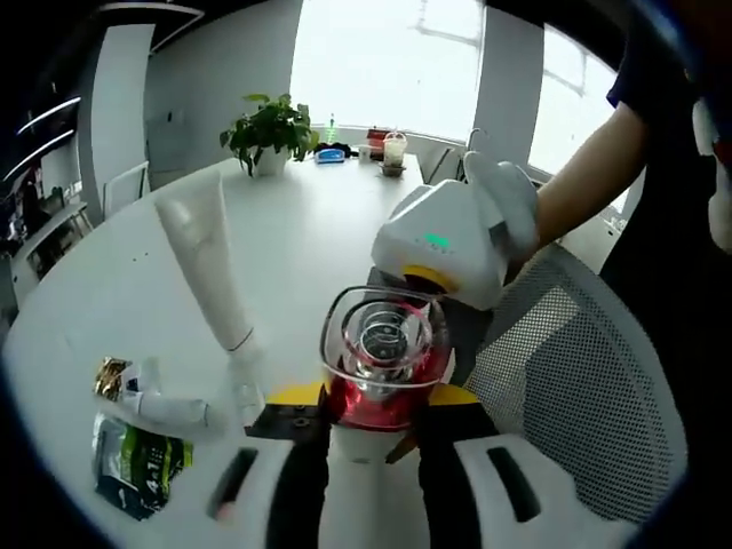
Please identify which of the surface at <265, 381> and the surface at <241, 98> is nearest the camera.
surface at <265, 381>

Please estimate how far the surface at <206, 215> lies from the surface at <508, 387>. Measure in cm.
32

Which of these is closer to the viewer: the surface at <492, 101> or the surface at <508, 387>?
surface at <508, 387>

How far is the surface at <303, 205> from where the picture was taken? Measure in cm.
59

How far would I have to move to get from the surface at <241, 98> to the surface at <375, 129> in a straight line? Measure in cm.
181

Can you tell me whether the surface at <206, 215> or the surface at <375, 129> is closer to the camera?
surface at <206, 215>

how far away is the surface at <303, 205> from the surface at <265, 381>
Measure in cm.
48

